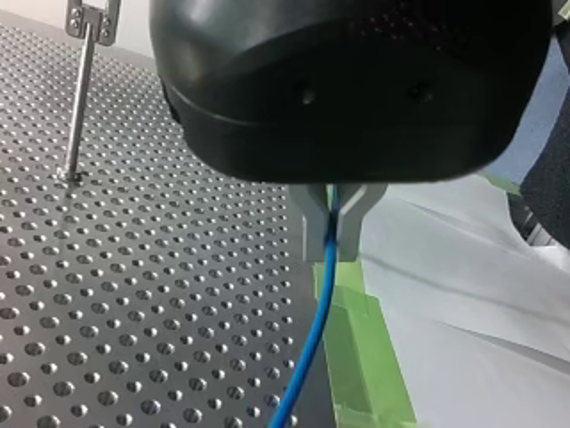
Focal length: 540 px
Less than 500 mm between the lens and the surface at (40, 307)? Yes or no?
Yes
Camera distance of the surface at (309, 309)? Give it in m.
0.361 m
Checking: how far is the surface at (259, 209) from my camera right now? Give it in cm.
46.7 cm
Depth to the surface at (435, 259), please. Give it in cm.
52.1 cm
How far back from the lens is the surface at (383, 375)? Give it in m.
0.327 m
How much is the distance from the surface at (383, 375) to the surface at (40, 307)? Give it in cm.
20.0 cm
